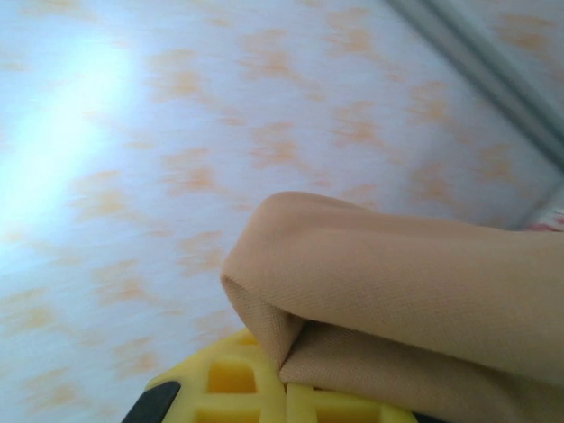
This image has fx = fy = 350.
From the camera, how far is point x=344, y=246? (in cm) Looks like 6.9 centimetres.
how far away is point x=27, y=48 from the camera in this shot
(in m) Estimated at 0.315 metres.
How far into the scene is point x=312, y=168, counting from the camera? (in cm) I'd estimate 39.1 centimetres.
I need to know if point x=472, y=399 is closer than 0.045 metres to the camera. No.
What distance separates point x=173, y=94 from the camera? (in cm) Its depth is about 34.7 centimetres.
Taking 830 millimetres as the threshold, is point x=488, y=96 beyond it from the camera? No.
